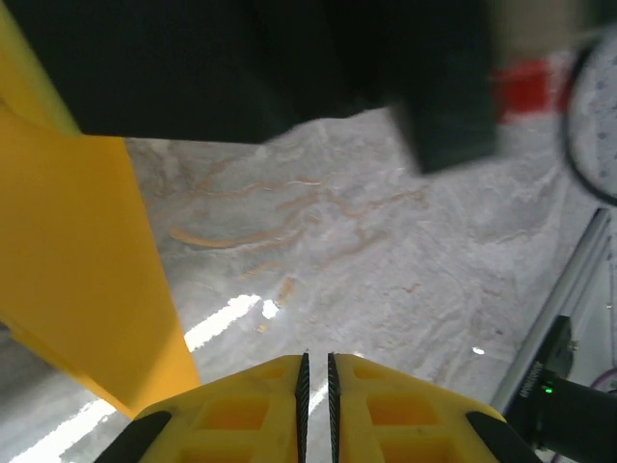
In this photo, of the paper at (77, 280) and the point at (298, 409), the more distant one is the paper at (77, 280).
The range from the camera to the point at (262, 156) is 135 millimetres.
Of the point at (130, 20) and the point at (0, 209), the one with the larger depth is the point at (0, 209).
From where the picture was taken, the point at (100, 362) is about 101 millimetres away.
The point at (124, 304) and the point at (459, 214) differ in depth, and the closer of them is the point at (124, 304).
